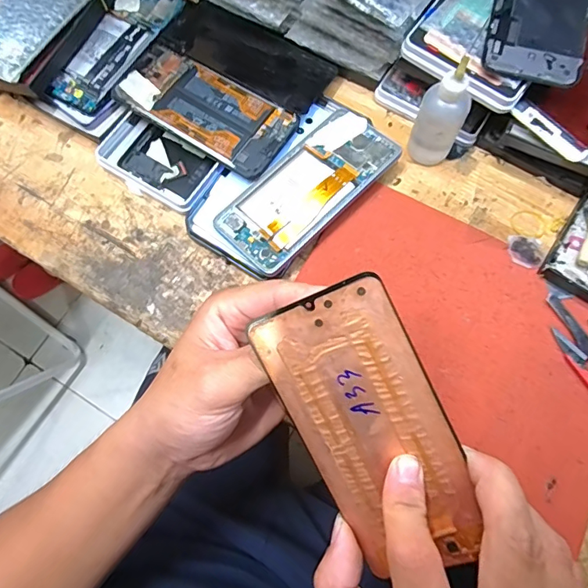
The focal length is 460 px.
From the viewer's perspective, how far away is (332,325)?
0.22 metres

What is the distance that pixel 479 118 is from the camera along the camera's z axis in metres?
0.40

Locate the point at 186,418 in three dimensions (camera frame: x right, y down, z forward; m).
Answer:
(-0.054, 0.062, 0.234)

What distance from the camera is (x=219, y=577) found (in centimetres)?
41.5

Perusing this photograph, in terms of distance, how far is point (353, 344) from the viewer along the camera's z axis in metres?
0.22

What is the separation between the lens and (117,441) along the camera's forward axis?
0.867 ft

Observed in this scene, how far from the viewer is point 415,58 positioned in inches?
14.42

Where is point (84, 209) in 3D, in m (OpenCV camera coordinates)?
(-0.179, -0.073, 0.384)

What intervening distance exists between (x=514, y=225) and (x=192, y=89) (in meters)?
0.30

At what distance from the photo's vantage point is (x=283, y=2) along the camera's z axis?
401 millimetres

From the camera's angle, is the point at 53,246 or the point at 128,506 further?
the point at 53,246

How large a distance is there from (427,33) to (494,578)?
1.171ft

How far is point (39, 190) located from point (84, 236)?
6.2 cm

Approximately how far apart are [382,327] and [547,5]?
30.8cm

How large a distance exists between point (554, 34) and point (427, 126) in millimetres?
109

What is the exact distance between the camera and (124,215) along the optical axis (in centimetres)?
38.4

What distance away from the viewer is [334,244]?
0.38 meters

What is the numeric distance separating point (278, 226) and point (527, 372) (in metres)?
0.22

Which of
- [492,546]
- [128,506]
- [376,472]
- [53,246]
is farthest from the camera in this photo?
[53,246]

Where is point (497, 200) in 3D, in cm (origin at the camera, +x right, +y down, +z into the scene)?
(17.3, -8.0, 39.6)

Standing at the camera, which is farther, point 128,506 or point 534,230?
point 534,230

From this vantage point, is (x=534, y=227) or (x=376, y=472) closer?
(x=376, y=472)

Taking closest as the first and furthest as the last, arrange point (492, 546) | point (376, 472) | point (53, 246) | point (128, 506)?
1. point (492, 546)
2. point (376, 472)
3. point (128, 506)
4. point (53, 246)
